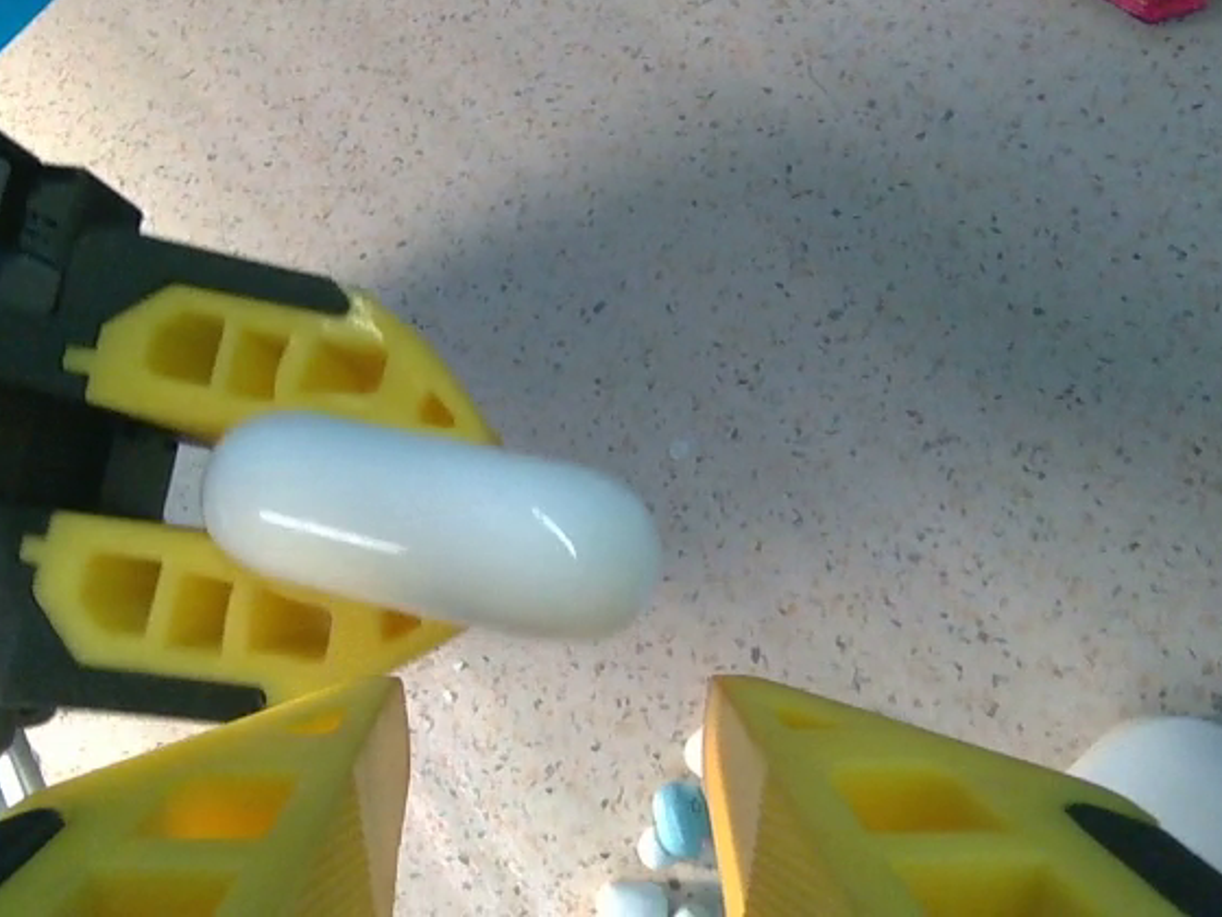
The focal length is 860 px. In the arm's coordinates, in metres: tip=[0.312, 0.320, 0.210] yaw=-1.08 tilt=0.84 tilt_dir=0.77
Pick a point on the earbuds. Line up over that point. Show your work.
Earbuds: pixel (671, 830)
Spot straight below the gripper: (737, 705)
Gap right in the picture ≈ -0.020 m
Gap up in the picture ≈ -0.036 m
Picture right, in the arm's axes = (cos(yaw), sin(yaw)) = (cos(-1.08), sin(-1.08)) = (0.471, -0.882)
Picture up, in the arm's axes = (-sin(yaw), cos(yaw)) = (0.882, 0.471)
Move = gap right × picture right + gap up × picture up = -0.020 × (0.471, -0.882) + (-0.036) × (0.882, 0.471) = (-0.041, 0.001) m
Goal = tip + move = (0.312, 0.320) + (-0.041, 0.001) = (0.271, 0.321) m
Length of the move = √((-0.041)² + 0.001²) = 0.041 m
Lined up before moving (within 0.02 m)? 0.041 ≥ 0.02, so no
